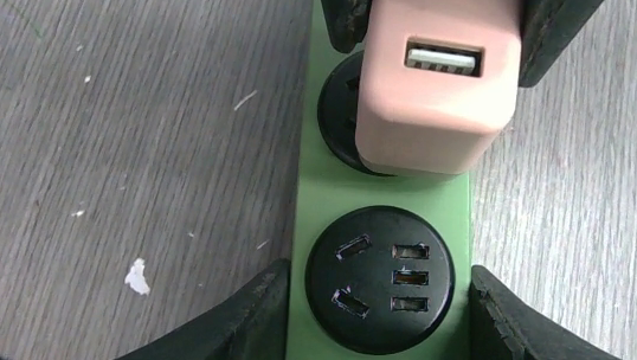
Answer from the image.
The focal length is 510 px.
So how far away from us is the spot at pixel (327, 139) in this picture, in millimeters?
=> 133 mm, roughly.
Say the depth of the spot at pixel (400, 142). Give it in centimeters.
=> I'd estimate 9.2 cm.
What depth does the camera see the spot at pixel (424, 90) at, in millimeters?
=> Estimated at 80 mm.
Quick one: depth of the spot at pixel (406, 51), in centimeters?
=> It's 8.2 cm away.
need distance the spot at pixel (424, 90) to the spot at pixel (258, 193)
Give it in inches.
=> Looks like 3.7 in.
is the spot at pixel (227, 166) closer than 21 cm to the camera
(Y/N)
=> Y.
